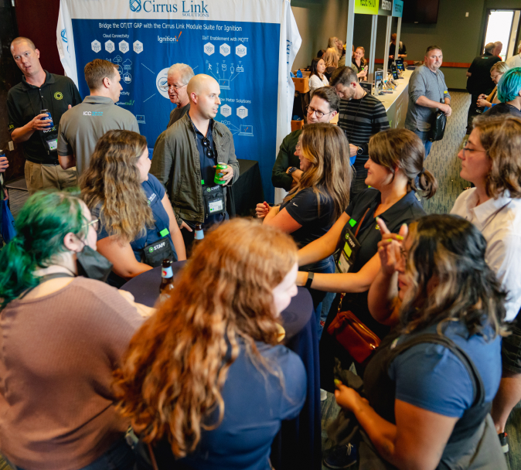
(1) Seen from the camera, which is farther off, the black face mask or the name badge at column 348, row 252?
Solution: The name badge, it's more distant.
